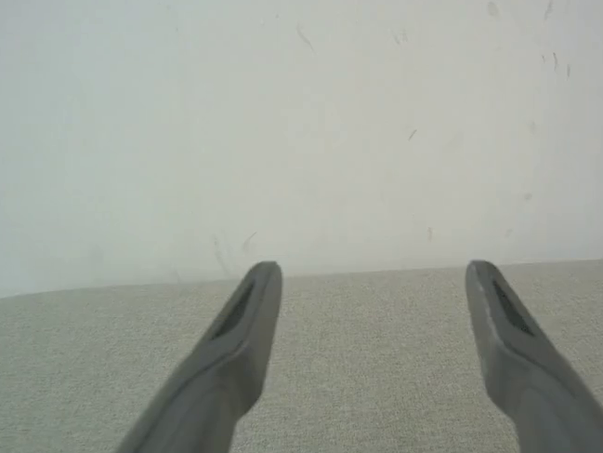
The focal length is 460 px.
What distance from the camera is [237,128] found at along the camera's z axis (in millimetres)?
545

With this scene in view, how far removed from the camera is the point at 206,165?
565 millimetres

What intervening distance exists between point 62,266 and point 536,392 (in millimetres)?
660

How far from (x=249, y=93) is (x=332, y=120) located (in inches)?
3.72

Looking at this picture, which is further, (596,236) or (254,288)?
(596,236)

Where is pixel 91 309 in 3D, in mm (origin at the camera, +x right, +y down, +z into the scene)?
(-192, 77, 459)

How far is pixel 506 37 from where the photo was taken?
0.479m

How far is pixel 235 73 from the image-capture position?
1.707 feet

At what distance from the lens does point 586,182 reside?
0.538 meters

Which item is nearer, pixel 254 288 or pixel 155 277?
pixel 254 288

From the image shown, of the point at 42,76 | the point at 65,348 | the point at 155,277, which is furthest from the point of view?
the point at 155,277

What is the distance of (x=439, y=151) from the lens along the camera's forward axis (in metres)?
0.537

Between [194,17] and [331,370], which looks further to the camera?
[194,17]

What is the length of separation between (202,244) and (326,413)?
367 millimetres

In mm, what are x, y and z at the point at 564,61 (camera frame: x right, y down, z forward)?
(299, -192, 482)

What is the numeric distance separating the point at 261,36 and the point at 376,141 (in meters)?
0.167

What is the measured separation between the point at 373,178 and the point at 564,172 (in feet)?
0.808

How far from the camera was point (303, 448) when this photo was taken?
0.260m

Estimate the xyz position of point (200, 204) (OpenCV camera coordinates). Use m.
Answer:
(-0.121, -0.027, 0.585)

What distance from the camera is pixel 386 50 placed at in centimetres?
49.6

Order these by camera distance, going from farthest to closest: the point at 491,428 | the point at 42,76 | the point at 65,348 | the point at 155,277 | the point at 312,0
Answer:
the point at 155,277 → the point at 42,76 → the point at 312,0 → the point at 65,348 → the point at 491,428

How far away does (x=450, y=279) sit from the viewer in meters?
0.436

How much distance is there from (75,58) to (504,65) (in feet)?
1.520
